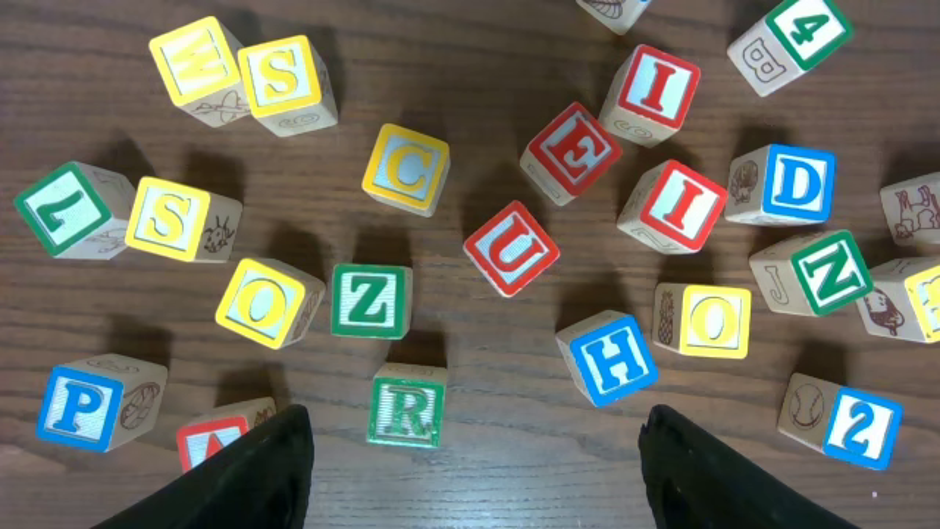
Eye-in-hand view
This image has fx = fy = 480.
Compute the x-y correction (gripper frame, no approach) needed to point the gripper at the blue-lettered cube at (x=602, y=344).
right: 0.054 metres, then down: 0.044 metres
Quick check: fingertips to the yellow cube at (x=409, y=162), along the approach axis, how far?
0.125 metres
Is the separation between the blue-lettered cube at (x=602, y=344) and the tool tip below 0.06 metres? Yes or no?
no
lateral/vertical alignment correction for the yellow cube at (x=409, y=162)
left: 0.026 metres, then up: 0.024 metres
